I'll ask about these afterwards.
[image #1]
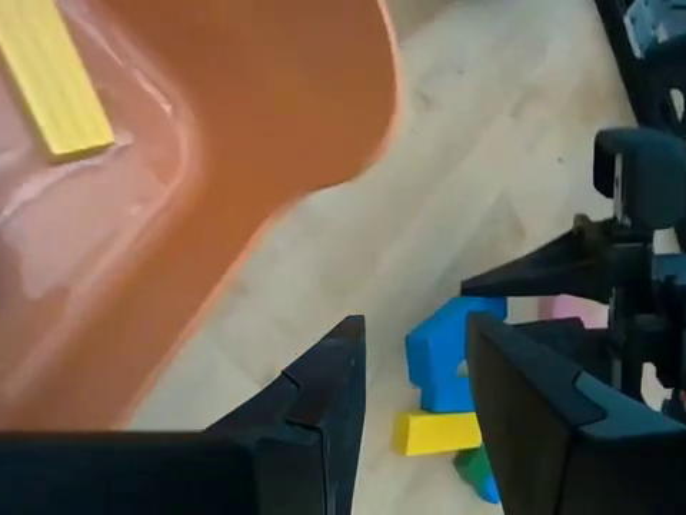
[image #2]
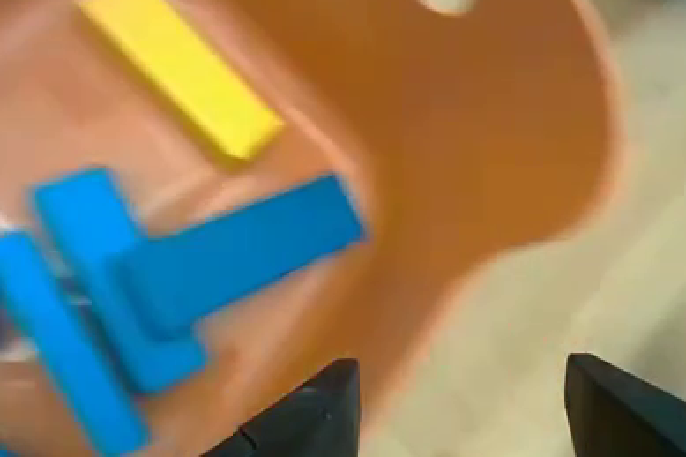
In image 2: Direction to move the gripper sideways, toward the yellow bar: left.
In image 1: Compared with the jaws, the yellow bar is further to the left in the image.
